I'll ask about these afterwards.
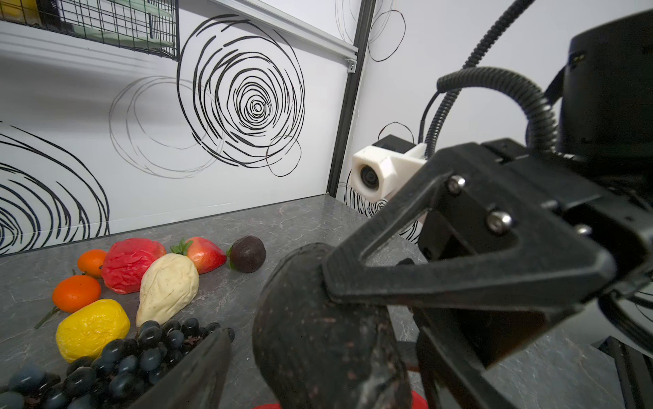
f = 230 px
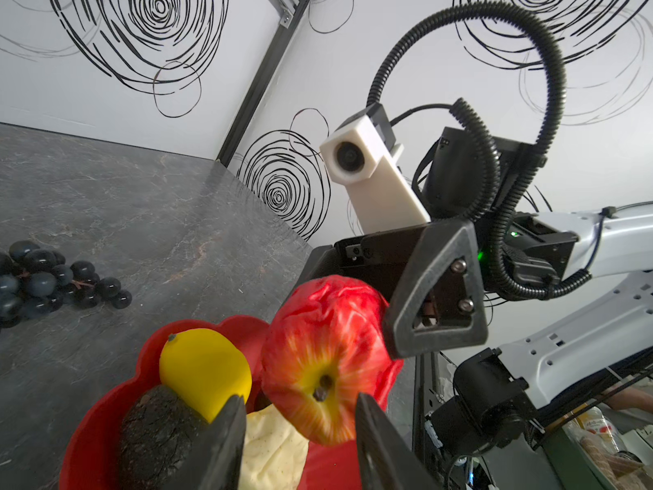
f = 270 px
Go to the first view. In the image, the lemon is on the left.
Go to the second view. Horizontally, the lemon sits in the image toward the left.
